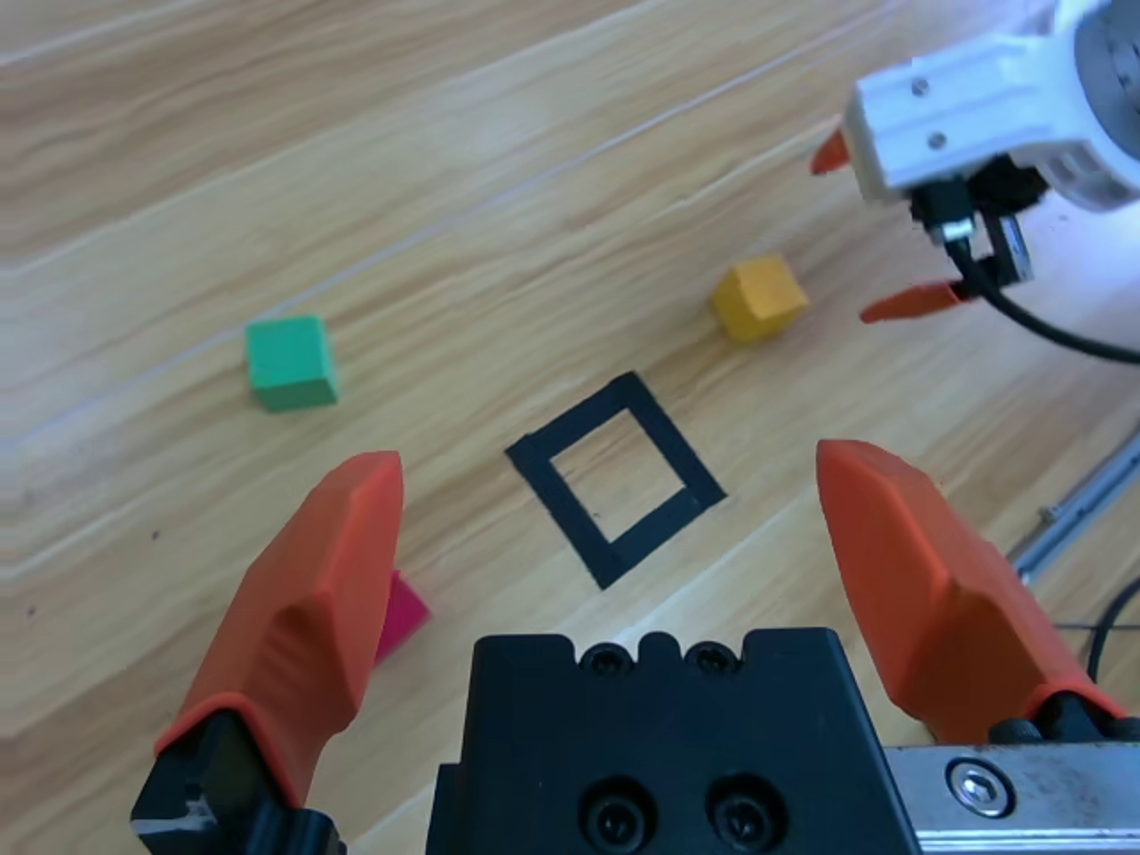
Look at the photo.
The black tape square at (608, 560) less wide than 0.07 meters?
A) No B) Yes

A) No

